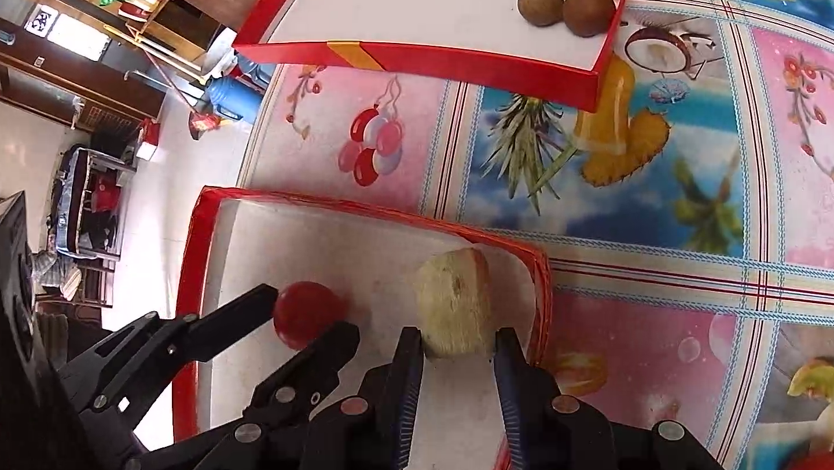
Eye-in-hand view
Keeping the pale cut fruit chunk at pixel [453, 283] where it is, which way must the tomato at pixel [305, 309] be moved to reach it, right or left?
right

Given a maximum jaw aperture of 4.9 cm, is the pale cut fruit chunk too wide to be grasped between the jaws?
no

